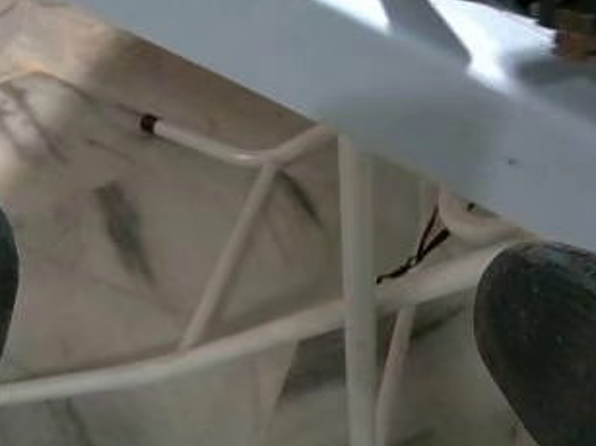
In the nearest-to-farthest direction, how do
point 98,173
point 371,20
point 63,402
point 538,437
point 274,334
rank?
1. point 538,437
2. point 371,20
3. point 274,334
4. point 63,402
5. point 98,173

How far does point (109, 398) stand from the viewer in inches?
33.16

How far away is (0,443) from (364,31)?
70.4 centimetres

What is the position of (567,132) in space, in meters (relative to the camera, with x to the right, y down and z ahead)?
(0.069, -0.023, 0.213)

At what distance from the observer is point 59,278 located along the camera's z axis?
890 millimetres

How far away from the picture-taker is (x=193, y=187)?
1040 millimetres

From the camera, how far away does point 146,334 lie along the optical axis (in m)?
0.894

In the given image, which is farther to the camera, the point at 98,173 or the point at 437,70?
the point at 98,173

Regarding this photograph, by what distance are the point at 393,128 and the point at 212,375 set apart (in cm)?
72.1

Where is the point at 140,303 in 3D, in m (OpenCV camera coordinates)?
(-0.186, 0.094, 0.912)

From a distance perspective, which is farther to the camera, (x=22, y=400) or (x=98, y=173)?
(x=98, y=173)

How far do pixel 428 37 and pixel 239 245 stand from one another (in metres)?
0.790

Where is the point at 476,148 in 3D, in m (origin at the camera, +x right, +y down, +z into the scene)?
(0.048, -0.020, 0.223)

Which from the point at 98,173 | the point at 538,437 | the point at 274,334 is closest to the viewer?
the point at 538,437

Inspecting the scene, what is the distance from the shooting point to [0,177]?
940 millimetres

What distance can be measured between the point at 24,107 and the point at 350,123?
88.8cm

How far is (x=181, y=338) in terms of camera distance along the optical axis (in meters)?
0.907

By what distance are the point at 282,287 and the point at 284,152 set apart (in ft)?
0.639

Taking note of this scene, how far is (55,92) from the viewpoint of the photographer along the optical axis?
3.466ft

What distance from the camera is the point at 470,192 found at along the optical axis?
23.3cm

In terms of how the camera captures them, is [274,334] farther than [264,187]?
No

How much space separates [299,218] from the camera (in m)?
1.068

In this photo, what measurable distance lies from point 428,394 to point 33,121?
2.006 feet
